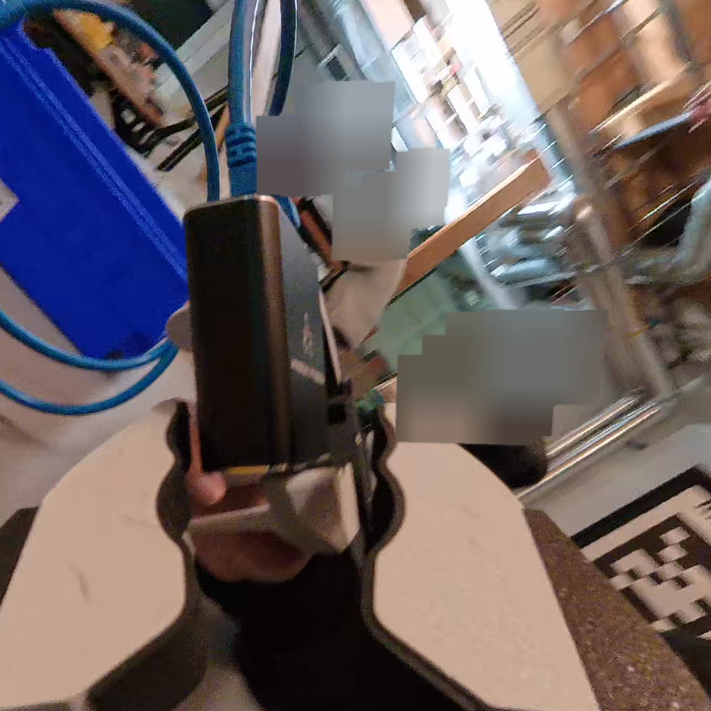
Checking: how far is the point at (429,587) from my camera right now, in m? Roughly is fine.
0.07 m
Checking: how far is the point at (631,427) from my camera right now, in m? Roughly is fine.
3.96 m
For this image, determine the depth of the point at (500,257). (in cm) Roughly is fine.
534 cm
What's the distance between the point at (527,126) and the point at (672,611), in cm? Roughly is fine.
365 cm
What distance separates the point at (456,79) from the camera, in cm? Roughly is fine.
536 cm
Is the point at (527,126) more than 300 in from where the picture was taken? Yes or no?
no
